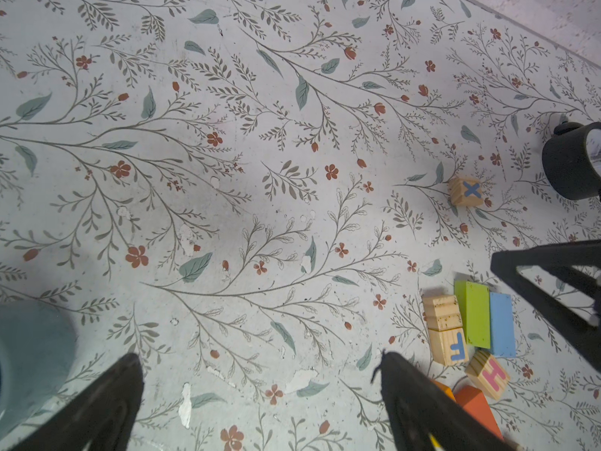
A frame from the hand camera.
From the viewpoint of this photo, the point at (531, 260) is 19.0 centimetres away.
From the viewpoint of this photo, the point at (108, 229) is 20.0 centimetres away.
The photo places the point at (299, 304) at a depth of 24.7 centimetres.
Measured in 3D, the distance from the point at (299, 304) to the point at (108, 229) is 18.3 centimetres.
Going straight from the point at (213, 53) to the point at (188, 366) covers 29.0 centimetres.
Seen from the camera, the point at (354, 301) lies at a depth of 26.7 centimetres.
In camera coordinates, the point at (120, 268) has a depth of 19.8 centimetres.
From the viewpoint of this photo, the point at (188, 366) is 20.4 centimetres away.
